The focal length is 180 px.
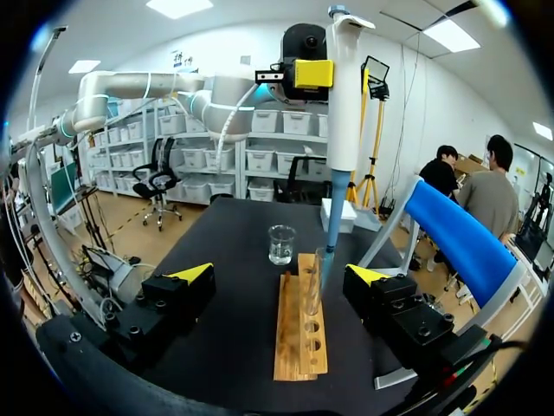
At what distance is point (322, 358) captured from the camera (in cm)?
16.6

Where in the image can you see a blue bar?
(459,238)

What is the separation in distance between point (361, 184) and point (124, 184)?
3568 mm

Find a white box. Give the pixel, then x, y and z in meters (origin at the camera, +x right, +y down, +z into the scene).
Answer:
[348, 220], at (0.220, 0.056, 0.565)

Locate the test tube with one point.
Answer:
(316, 277)

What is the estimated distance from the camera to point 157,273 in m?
0.356

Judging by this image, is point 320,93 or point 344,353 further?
point 344,353

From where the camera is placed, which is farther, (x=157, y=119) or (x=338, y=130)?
(x=157, y=119)

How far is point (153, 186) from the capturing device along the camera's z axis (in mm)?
1460

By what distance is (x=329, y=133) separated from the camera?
0.425 ft

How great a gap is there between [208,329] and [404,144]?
2793 mm

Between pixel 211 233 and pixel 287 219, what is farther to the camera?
pixel 287 219

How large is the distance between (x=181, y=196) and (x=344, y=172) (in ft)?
7.888

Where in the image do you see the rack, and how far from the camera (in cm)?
[300, 316], 23.0 cm

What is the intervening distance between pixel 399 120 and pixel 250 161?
2049mm

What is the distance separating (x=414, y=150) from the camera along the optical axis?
204.7cm

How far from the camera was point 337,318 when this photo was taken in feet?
0.986

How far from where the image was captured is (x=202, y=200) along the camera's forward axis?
208.8 centimetres

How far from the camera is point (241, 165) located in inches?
75.22

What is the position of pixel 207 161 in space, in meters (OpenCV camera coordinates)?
(-0.809, -0.461, 1.870)

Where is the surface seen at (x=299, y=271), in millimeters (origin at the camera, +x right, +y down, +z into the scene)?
(35, 125, 319)
